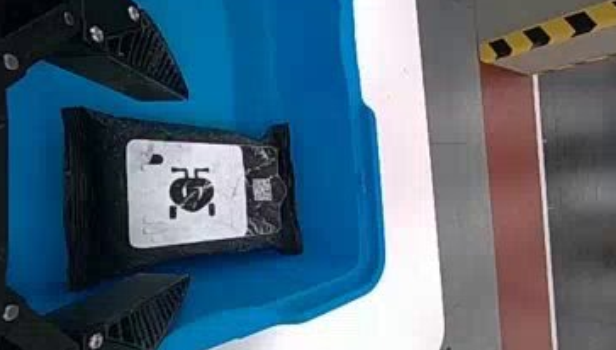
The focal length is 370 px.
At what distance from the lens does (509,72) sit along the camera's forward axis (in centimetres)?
241.6

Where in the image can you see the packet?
(187,192)

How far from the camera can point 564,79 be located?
313.4 centimetres

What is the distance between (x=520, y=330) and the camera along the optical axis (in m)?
2.287

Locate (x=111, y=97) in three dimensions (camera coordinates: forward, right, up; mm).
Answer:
(221, -117, 46)

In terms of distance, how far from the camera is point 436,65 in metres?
1.824

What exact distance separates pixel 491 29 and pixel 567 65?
2.466ft

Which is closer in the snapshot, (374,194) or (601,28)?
(374,194)

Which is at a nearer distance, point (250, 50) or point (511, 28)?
point (250, 50)

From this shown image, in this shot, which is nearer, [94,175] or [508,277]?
[94,175]

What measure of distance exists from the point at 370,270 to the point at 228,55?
0.182 meters

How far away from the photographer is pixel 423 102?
1.348 ft

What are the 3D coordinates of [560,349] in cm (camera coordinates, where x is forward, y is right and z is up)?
(274.2, 195.4, -134.6)

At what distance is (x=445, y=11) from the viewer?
1912 millimetres

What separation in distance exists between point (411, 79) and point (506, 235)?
2190 millimetres

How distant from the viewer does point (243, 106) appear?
0.272 m

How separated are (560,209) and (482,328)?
154.0 centimetres

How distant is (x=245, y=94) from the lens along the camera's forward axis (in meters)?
0.273

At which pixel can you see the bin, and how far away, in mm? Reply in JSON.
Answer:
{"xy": [324, 194], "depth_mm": 255}
